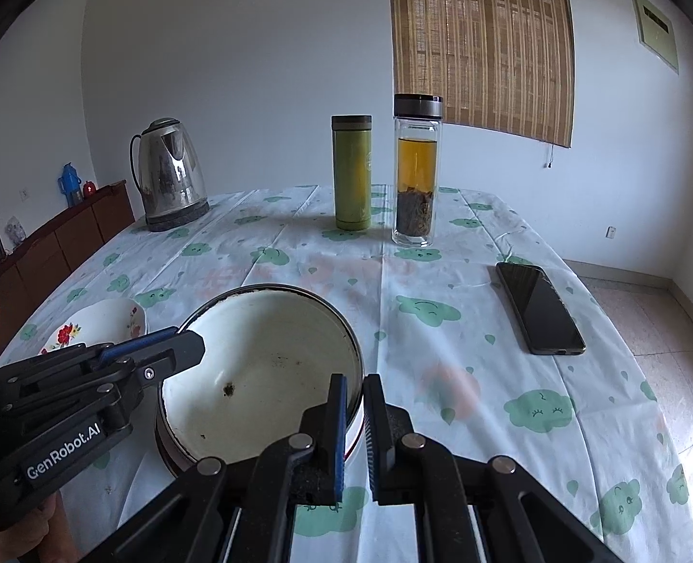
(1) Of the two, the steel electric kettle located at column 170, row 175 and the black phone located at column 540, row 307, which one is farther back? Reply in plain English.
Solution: When the steel electric kettle located at column 170, row 175 and the black phone located at column 540, row 307 are compared by camera distance, the farther is the steel electric kettle.
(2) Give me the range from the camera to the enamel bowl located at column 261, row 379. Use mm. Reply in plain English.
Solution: The camera sees the enamel bowl located at column 261, row 379 at a depth of 168 mm.
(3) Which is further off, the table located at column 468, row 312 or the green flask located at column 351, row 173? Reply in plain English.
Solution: Out of the table located at column 468, row 312 and the green flask located at column 351, row 173, the one further from the camera is the green flask.
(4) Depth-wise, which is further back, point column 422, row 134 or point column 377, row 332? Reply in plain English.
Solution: Comparing point column 377, row 332 and point column 422, row 134, the more distant object is point column 422, row 134.
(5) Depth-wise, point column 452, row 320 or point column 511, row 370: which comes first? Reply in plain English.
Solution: Depth-wise, of point column 452, row 320 and point column 511, row 370, the nearer is point column 511, row 370.
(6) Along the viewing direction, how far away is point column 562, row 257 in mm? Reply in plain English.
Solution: Looking through the camera, point column 562, row 257 is about 1760 mm away.
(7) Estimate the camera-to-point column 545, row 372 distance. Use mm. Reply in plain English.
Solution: Along the camera's viewing axis, point column 545, row 372 is 220 mm out.
